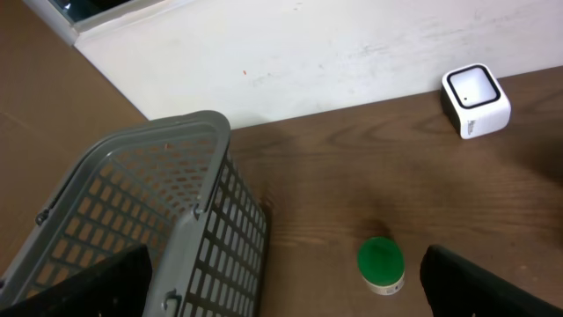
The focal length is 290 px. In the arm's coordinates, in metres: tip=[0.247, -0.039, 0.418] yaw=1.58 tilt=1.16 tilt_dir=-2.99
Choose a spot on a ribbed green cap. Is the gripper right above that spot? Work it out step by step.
Ribbed green cap: pixel (380, 255)
Going straight down, the gripper lands: below the picture
Gap right in the picture ≈ 0.036 m
Gap up in the picture ≈ 0.119 m
Picture right, in the arm's axes = (cos(yaw), sin(yaw)) = (cos(1.58), sin(1.58)) = (-0.009, 1.000)
Picture up, in the arm's axes = (-sin(yaw), cos(yaw)) = (-1.000, -0.009)
Move = gap right × picture right + gap up × picture up = 0.036 × (-0.009, 1.000) + 0.119 × (-1.000, -0.009) = (-0.119, 0.035) m
New position = tip + move = (0.247, -0.039) + (-0.119, 0.035) = (0.128, -0.004) m
Length of the move = √((-0.119)² + 0.035²) = 0.124 m
Lined up (within 0.02 m)? 0.124 ≥ 0.02, so no
